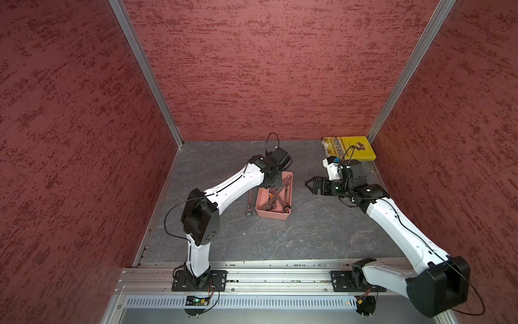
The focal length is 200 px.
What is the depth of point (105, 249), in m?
0.68
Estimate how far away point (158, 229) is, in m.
0.89
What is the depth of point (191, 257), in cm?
58.4
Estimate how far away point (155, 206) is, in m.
1.00
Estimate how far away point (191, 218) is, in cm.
50.8
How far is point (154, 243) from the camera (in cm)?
84.6
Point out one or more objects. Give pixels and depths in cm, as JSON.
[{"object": "aluminium front rail frame", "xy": [251, 282], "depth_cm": 76.5}]
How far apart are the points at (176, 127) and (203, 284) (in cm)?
85.8
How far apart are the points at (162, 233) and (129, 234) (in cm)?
12.3
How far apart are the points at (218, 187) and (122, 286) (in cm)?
62.0
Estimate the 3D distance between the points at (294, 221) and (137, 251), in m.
0.71
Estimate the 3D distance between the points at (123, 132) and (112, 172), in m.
0.16
